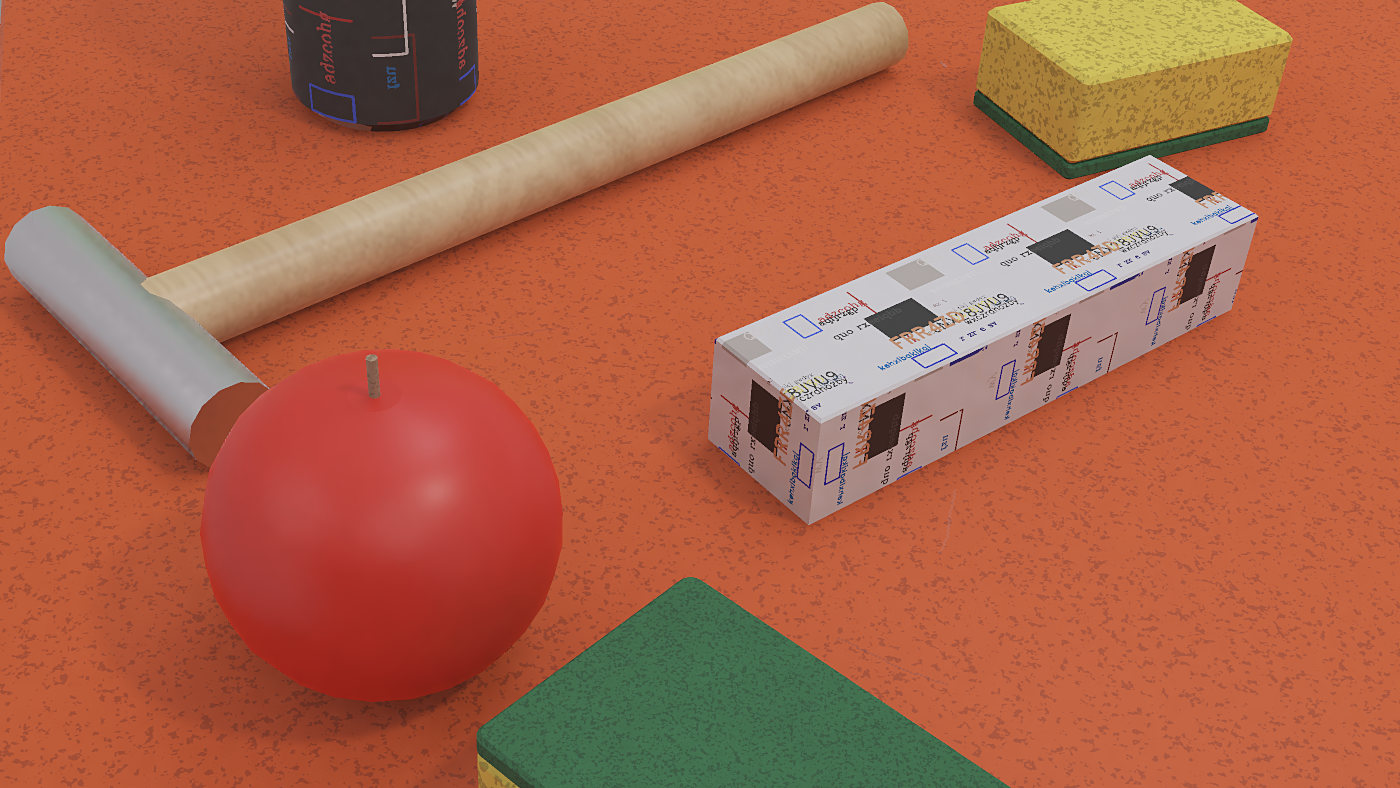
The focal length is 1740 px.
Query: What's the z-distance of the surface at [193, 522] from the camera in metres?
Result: 0.454
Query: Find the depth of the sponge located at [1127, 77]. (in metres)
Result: 0.597
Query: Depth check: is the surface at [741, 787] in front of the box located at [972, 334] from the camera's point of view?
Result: Yes.
